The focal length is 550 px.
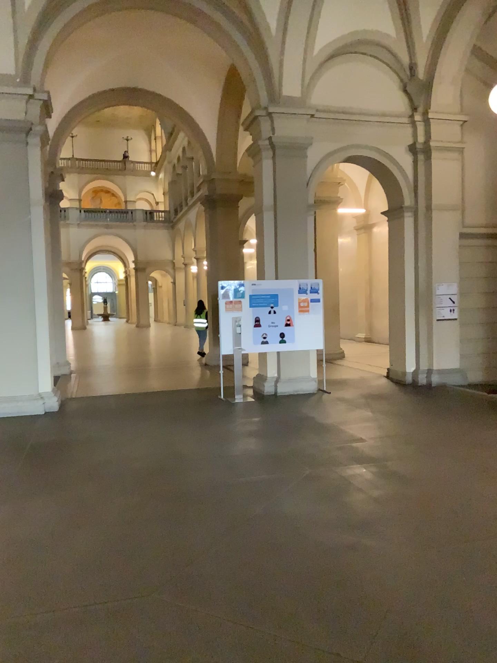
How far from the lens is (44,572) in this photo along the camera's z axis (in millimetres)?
3219

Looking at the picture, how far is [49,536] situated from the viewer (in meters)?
3.71

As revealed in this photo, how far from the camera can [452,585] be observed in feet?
9.74

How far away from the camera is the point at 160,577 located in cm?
312

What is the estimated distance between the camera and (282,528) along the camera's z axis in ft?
12.4

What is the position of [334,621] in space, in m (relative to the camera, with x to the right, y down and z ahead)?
(0.42, 1.44, 2.66)

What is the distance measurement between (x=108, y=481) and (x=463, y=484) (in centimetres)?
299

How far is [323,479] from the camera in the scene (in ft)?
15.6

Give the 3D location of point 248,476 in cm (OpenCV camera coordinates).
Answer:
(1, 135, 488)

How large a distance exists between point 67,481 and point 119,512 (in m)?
0.93

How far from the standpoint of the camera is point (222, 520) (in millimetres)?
3926

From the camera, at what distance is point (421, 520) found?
3.82m

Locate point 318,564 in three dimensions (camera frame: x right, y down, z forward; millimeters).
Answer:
(418, 1414, 3238)

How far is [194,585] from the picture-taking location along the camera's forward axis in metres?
3.03
